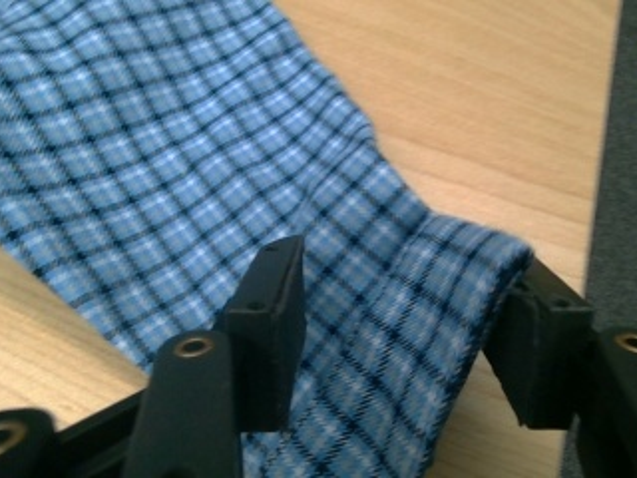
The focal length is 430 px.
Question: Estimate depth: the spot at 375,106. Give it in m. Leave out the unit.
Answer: 0.156

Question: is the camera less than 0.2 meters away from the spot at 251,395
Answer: Yes.

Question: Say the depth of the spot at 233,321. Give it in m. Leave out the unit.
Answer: 0.072

